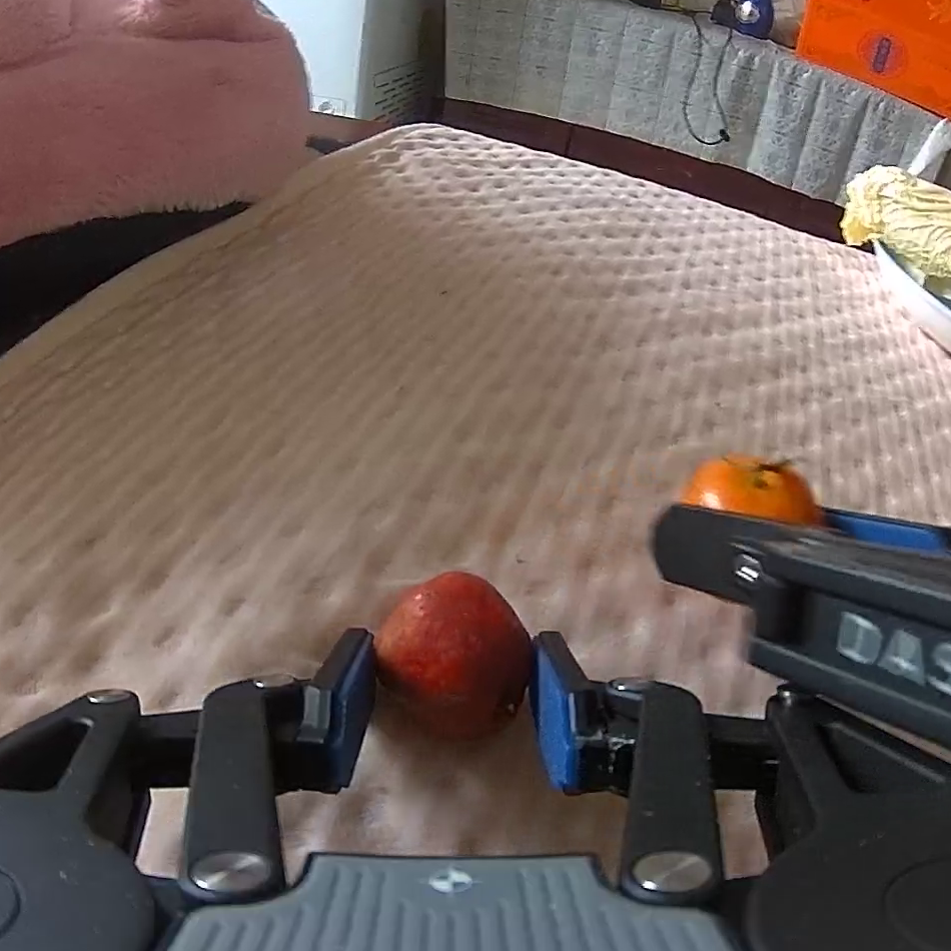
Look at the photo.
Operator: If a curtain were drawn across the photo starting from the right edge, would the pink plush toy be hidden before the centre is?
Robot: No
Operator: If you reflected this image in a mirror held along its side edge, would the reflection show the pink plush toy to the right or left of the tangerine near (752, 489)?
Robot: Right
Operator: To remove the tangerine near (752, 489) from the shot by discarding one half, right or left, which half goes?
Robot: Right
